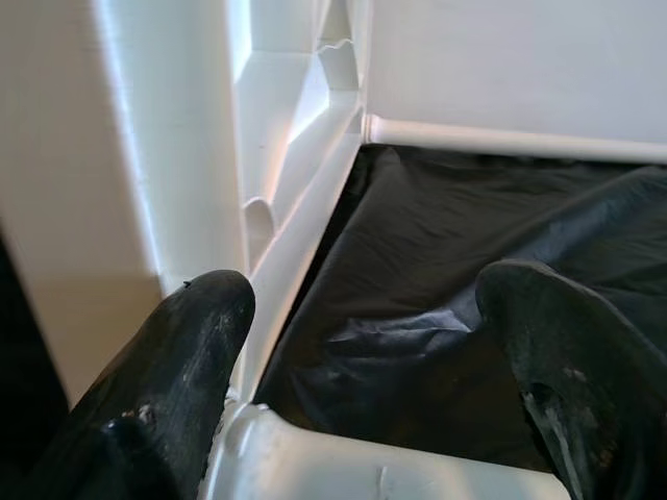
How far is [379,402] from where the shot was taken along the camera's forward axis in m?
0.188

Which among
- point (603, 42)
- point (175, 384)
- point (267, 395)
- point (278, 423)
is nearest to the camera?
point (175, 384)

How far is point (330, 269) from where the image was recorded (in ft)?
0.870

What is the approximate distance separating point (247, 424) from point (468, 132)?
17.10 inches

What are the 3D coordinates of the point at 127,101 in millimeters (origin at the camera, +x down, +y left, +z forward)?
(-27, 40, 80)

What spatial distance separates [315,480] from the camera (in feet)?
0.396

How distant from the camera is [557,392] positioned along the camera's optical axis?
71mm

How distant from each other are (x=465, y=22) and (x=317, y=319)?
17.31 inches

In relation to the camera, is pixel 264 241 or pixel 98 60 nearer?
pixel 98 60

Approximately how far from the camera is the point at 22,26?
2.84 inches

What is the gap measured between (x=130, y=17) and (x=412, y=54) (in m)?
0.493

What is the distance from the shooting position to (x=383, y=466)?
0.123 m

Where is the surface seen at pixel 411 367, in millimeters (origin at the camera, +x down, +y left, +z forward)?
(61, -37, 205)

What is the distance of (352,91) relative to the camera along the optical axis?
446mm

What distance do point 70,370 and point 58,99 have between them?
7.2 cm

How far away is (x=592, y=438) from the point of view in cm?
6.3

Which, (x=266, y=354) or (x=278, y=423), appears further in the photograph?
(x=266, y=354)

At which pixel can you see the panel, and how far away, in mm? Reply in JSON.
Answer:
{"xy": [188, 146], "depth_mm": 100}
